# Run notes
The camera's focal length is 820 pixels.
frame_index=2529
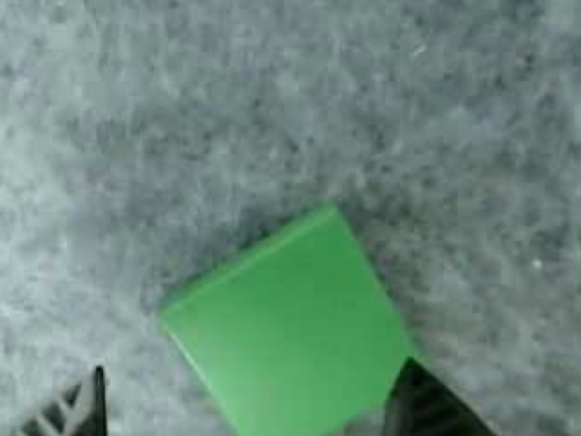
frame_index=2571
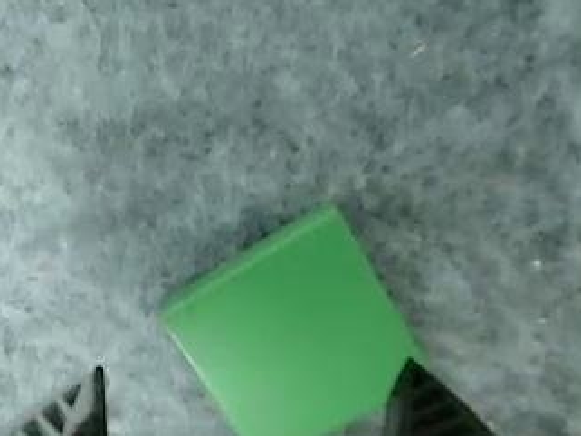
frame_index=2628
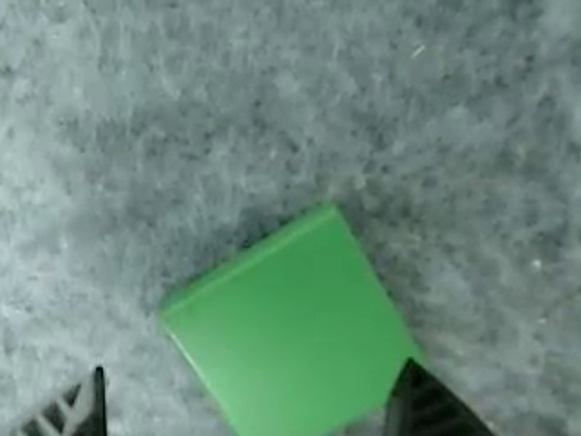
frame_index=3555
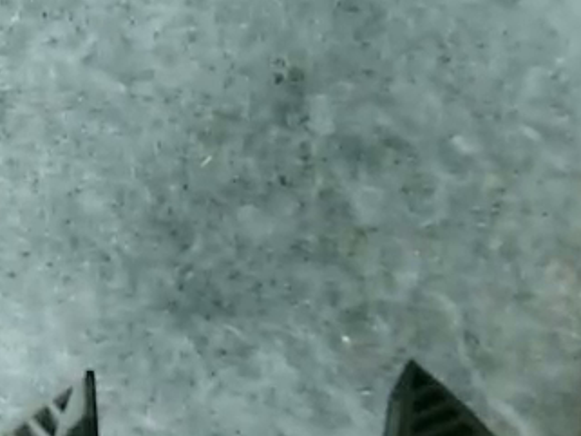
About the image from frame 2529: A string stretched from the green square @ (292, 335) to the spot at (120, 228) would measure 35 mm.
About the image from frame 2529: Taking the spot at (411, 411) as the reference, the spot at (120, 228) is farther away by 28 mm.
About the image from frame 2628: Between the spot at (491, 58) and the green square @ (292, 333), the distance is 58 mm.
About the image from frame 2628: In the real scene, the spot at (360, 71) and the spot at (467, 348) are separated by 55 mm, point to point.
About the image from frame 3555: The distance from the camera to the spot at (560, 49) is 167 mm.
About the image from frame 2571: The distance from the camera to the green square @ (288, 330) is 140 mm.
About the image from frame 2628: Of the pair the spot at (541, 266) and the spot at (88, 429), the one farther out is the spot at (541, 266).
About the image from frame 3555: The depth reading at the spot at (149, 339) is 154 mm.
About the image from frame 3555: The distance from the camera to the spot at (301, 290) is 159 mm.
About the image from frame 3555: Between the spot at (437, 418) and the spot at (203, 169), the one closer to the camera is the spot at (437, 418).
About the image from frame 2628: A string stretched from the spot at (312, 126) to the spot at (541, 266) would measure 50 mm.
